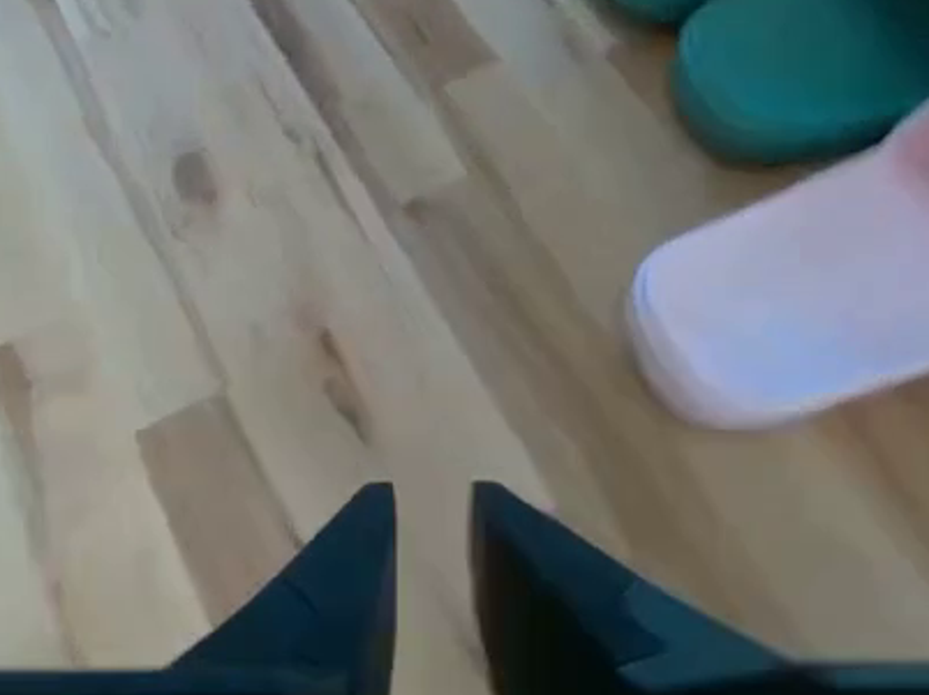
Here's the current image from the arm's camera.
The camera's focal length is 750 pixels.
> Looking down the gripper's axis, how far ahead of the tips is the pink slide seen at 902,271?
About 18.1 centimeters along the axis.
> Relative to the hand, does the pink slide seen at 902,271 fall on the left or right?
That's right.
